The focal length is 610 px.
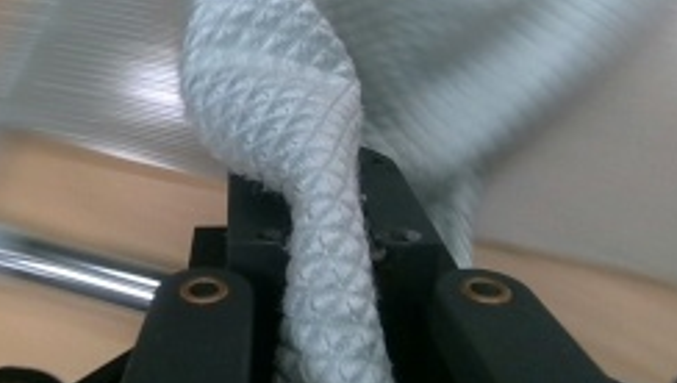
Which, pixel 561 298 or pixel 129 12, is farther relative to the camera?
pixel 129 12

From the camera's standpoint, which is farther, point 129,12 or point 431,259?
point 129,12

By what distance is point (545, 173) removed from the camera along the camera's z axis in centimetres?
10.3

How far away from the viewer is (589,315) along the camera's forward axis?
111 mm

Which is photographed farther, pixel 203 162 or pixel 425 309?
pixel 203 162

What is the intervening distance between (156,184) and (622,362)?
89mm

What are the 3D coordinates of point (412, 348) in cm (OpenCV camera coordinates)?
(0.9, 2.0, 8.2)

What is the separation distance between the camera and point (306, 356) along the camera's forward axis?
0.242ft

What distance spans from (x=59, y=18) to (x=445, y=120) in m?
0.096

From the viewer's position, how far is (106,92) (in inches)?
5.10

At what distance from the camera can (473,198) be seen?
105 mm

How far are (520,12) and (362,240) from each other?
0.062 meters

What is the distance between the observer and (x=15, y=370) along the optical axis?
0.059 meters

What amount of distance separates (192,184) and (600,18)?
0.084 meters

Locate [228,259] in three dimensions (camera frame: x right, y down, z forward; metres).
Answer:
(-0.014, 0.009, 0.078)

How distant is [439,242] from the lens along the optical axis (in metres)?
0.081

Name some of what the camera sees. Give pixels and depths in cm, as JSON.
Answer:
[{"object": "grey waffle-weave cloth", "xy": [284, 109], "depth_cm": 8.7}]

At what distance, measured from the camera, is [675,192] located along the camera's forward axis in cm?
12.0
